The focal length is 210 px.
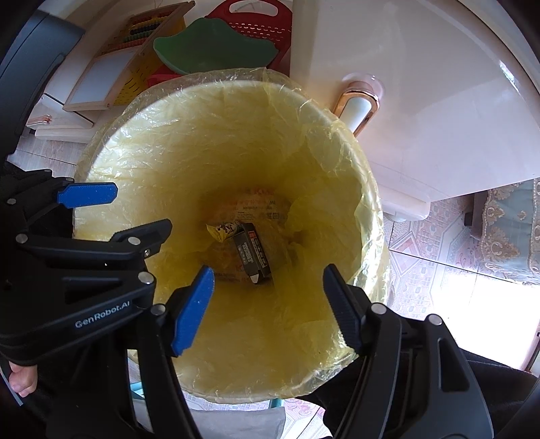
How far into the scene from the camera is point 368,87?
0.107m

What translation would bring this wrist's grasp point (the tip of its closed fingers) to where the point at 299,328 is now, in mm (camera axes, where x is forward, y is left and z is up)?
(24, -23, -56)

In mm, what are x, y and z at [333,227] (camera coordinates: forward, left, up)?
(147, -46, -8)

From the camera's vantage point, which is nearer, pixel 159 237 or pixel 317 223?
pixel 159 237

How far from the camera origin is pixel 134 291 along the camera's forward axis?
0.210ft

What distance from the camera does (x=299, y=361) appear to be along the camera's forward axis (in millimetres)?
128

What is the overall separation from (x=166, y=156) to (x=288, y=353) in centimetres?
21.4

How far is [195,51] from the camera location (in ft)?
0.866

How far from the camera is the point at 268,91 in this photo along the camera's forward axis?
124 mm

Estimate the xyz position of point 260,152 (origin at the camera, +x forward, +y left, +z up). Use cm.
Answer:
(20.0, 1.0, 6.3)

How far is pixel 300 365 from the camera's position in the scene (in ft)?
0.409

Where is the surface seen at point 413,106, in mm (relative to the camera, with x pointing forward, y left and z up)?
(103, -99, 76)

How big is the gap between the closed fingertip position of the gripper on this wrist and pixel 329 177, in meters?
0.075

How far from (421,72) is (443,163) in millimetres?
125

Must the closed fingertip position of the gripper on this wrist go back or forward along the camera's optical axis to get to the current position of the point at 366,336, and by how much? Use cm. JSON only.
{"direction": "back", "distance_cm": 6.6}

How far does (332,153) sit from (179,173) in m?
0.173

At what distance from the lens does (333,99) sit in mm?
132

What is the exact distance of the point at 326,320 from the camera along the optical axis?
0.127 meters

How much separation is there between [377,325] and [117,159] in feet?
0.718

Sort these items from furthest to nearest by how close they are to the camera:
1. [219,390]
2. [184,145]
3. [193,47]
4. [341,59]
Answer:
[193,47]
[184,145]
[219,390]
[341,59]

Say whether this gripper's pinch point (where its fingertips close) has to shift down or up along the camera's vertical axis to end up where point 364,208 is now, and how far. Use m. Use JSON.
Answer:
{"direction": "up", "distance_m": 0.041}

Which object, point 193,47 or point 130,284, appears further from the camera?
point 193,47

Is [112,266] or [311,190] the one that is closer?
[112,266]

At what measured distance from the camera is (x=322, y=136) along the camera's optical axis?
124 millimetres

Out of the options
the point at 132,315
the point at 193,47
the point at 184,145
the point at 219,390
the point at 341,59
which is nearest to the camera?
the point at 132,315

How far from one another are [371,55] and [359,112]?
1.90 inches

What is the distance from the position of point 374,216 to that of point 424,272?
0.459 meters
